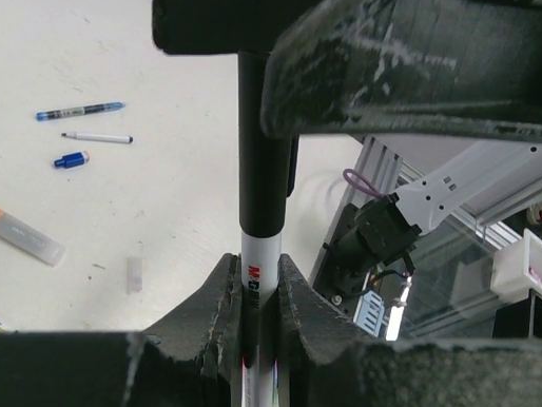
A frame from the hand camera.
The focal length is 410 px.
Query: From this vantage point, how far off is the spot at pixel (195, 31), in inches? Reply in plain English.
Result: It's 3.4 inches away.
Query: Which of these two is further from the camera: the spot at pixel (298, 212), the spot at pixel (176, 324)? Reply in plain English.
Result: The spot at pixel (298, 212) is deeper.
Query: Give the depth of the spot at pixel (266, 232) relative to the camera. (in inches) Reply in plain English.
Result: Somewhere near 3.8 inches.
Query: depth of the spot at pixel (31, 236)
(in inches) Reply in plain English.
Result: That's 16.9 inches.
